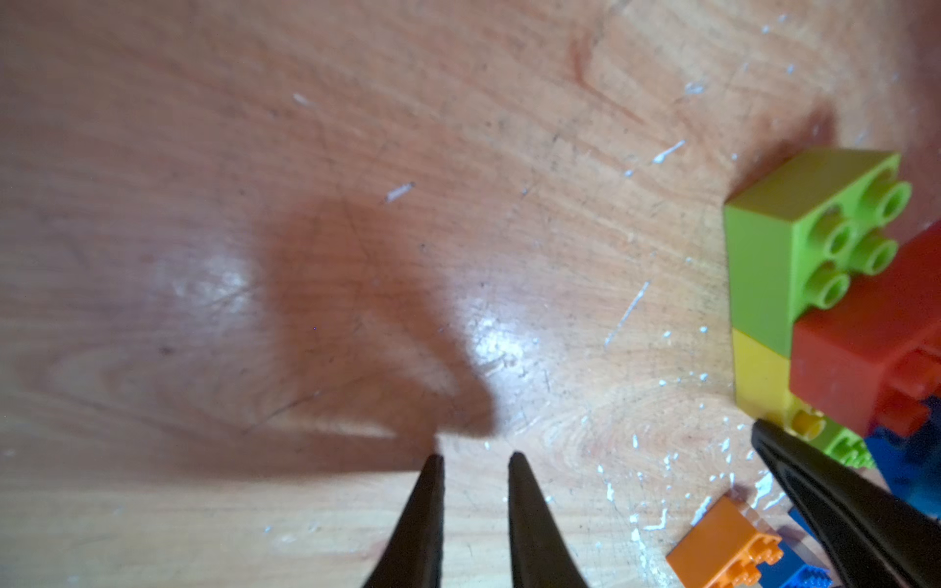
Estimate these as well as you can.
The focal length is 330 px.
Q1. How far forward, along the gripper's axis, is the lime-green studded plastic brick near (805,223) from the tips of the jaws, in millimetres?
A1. Approx. 17mm

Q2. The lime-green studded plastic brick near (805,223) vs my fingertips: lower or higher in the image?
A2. Higher

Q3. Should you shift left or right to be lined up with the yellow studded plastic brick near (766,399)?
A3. Right

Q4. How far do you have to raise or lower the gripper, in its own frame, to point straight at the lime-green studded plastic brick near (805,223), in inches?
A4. Up 2.5in

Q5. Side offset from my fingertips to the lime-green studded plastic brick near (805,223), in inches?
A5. Right 3.2in

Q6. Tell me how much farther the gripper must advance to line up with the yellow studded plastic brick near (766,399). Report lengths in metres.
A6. Approx. 0.032m

